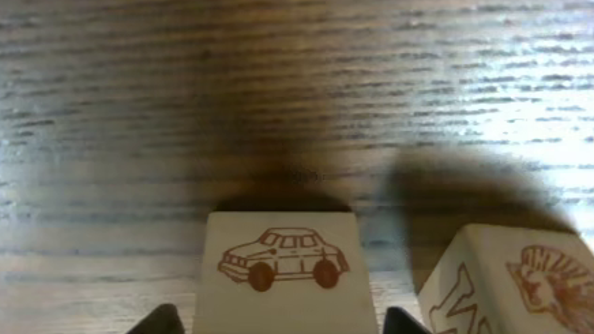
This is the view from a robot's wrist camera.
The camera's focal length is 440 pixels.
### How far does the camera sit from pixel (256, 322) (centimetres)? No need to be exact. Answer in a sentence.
The distance between the lens and pixel (256, 322) is 7 centimetres.

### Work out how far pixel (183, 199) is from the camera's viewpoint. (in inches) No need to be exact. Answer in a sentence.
Relative to the camera, pixel (183, 199) sits at a depth of 4 inches.

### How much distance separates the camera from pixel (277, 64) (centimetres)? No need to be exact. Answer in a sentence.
From where the picture was taken, pixel (277, 64) is about 7 centimetres away.

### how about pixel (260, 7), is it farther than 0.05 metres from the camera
Yes.

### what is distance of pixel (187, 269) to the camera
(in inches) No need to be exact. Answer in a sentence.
Pixel (187, 269) lies at roughly 4 inches from the camera.

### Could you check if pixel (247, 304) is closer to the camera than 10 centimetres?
Yes.

